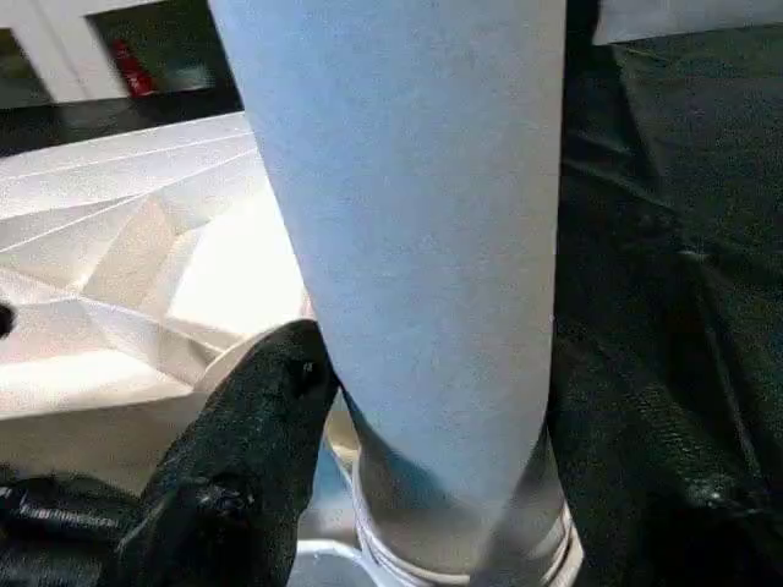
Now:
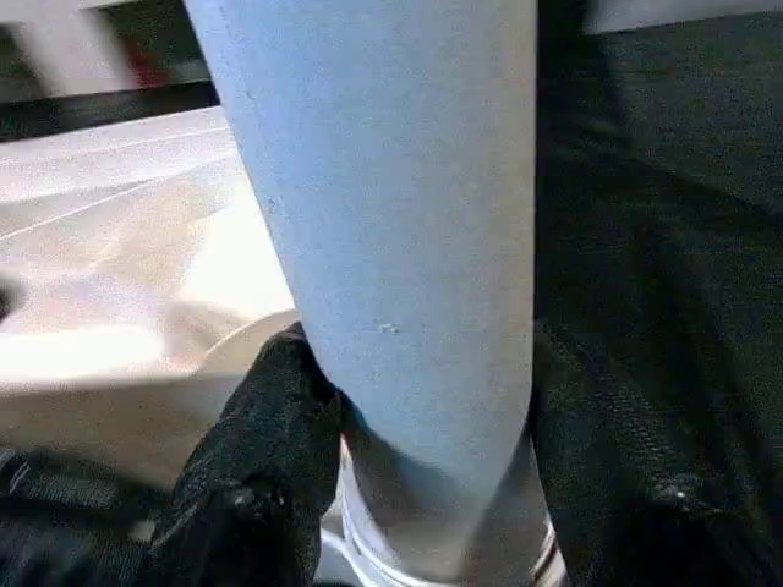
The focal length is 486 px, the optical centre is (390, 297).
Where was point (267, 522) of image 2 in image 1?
on the gripper
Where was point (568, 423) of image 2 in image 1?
on the gripper
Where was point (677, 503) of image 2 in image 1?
on the gripper
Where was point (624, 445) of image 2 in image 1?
on the gripper
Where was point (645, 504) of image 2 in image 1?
on the gripper
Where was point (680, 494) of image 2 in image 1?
on the gripper
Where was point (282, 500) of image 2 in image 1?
on the gripper
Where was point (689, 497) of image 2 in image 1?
on the gripper
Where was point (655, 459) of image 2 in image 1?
on the gripper
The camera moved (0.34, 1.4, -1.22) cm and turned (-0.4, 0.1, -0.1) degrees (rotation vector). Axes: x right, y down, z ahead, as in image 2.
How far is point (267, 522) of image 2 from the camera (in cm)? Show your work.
Same point in image 1: it moves with the camera, so can't triangulate
Depth by eye: about 6.5 cm
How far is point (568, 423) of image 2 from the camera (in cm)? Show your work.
Same point in image 1: it moves with the camera, so can't triangulate
Depth by eye: about 8.4 cm
